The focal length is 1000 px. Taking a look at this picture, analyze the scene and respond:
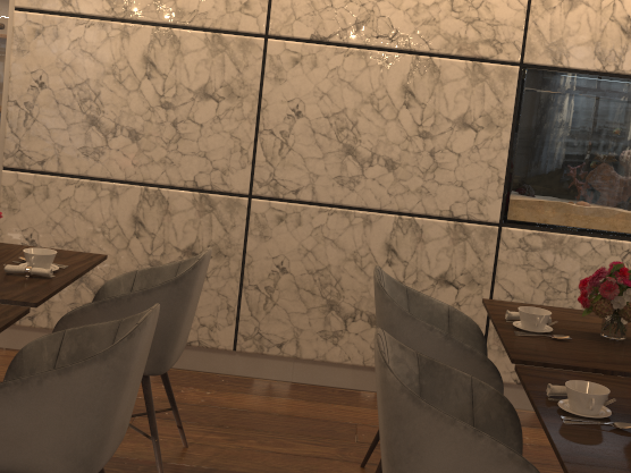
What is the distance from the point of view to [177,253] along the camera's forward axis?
5051mm

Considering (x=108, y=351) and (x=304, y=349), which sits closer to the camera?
(x=108, y=351)

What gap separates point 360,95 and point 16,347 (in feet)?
7.13

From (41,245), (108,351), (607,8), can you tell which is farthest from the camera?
(41,245)

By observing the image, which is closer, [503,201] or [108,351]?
[108,351]

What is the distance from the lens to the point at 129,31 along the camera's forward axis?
16.0ft

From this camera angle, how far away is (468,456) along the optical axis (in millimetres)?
2625

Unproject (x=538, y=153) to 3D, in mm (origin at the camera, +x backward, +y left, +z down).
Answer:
(-4886, -1093, -406)

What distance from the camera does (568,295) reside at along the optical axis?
4.97 m

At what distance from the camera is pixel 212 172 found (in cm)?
497

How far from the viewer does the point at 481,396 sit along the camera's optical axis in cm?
312

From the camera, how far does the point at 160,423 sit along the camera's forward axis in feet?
14.4

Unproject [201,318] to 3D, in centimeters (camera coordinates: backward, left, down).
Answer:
(-510, 57, 41)

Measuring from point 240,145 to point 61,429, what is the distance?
247 cm

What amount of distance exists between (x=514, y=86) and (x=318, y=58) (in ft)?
3.16

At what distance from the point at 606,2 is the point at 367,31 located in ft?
3.79

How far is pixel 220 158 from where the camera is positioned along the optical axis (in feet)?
16.3

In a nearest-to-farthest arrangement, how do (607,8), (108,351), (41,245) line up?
(108,351)
(607,8)
(41,245)

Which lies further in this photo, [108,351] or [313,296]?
[313,296]

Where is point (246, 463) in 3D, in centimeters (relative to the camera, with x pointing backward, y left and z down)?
(-407, 27, 90)

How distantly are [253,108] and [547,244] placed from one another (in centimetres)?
159

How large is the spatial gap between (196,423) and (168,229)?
1056 mm

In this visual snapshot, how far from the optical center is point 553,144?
4874mm
